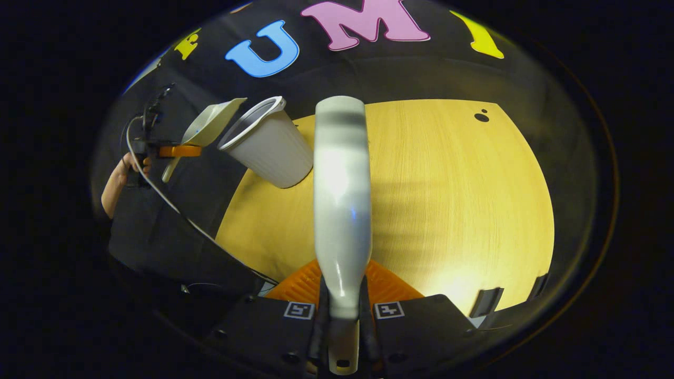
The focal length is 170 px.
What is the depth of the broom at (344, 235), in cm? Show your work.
True size ≈ 3.6 cm
Opposite edges: (314, 236), (371, 235)
Size in the image = √((371 − 314)² + (236 − 235)²) = 57 px
Distance = focal length × true size ÷ size in the image = 170 × 3.6 ÷ 57 = 10.7 cm
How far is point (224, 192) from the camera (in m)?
0.67
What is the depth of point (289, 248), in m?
0.37
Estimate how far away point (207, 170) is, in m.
0.58
